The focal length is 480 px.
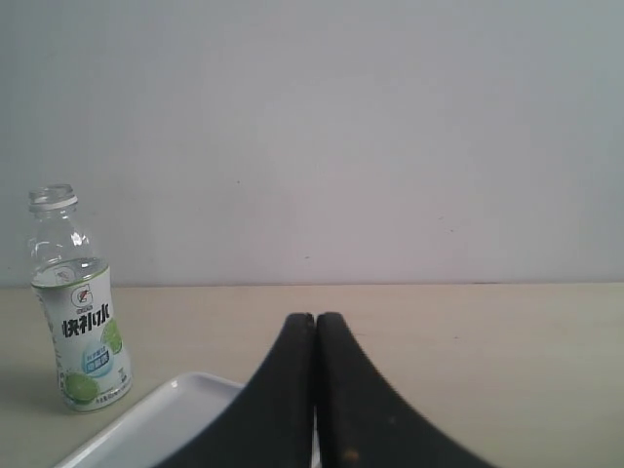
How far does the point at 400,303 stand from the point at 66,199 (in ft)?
1.452

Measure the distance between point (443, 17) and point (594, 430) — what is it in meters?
0.475

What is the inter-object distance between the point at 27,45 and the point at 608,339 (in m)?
0.830

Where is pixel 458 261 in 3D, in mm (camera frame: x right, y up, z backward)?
(220, -70, -715)

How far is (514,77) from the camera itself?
0.615 meters

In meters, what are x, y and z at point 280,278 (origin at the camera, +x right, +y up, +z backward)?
(-0.046, -0.098, -0.740)

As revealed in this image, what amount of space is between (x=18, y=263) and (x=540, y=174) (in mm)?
780

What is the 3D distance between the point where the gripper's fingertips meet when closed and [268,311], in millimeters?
541

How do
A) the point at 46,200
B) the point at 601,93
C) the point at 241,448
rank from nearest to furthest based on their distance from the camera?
1. the point at 241,448
2. the point at 46,200
3. the point at 601,93

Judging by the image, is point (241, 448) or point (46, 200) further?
point (46, 200)

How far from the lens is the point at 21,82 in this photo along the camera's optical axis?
2.133 feet

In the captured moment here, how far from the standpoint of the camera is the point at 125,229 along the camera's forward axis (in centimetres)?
72.6

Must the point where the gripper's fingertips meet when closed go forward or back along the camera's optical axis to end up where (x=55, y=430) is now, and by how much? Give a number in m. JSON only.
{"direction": "forward", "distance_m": 0.300}

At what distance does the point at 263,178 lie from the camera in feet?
2.240

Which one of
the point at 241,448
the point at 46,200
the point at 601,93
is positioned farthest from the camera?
the point at 601,93

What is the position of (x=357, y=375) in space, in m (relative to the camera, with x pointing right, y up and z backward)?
(0.008, -0.029, -0.086)

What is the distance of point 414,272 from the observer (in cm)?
72.5

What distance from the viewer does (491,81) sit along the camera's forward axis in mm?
619

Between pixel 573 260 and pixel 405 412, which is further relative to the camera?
pixel 573 260

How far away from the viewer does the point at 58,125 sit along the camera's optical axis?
0.669m

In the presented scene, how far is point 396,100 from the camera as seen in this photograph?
2.080ft

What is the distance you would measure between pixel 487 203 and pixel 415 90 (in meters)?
0.191

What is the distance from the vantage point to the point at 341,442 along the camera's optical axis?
0.218 ft

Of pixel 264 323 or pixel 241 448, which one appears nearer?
pixel 241 448

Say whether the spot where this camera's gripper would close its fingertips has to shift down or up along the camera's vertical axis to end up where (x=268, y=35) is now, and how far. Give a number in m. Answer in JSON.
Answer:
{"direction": "up", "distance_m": 0.261}

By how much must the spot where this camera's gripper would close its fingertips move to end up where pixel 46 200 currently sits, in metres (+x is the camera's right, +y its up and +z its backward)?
(-0.226, 0.046, -0.292)

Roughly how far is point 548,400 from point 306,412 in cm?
49.8
